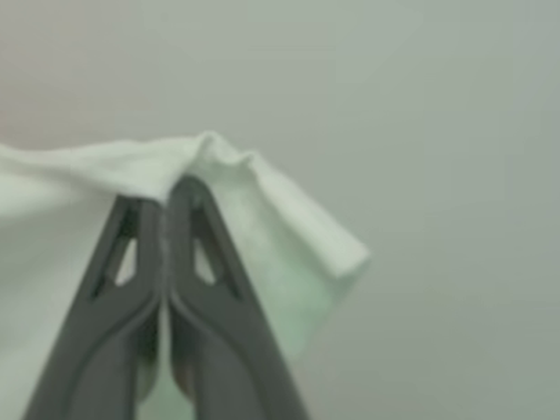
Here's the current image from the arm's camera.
camera depth of pixel (184, 87) - 24.7 cm
estimated depth of pixel (459, 167) - 26.8 cm
depth to pixel (504, 232) - 28.4 cm
pixel (115, 78) depth from viewpoint - 24.4 cm
3D distance between pixel (504, 232) and pixel (217, 113) - 12.2 cm
